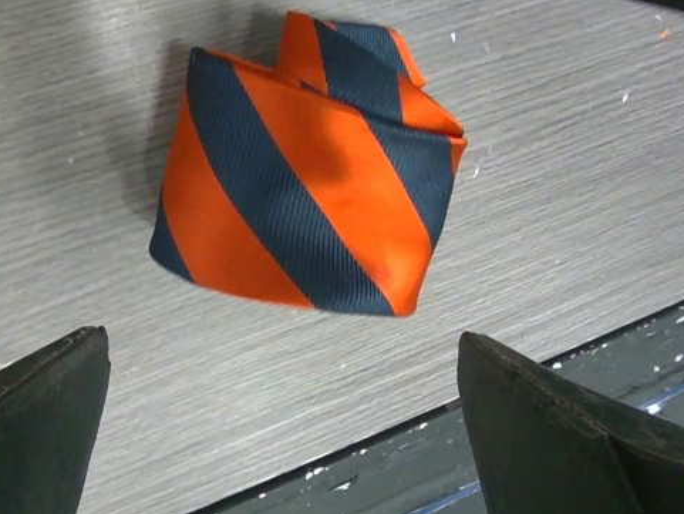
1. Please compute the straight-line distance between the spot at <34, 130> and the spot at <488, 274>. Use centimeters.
19.7 centimeters
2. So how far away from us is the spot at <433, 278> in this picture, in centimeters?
27.2 centimeters
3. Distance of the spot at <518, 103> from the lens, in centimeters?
25.4 centimeters
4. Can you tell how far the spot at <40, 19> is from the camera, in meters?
0.170 meters
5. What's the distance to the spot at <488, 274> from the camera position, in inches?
11.2 inches
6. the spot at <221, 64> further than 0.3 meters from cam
no
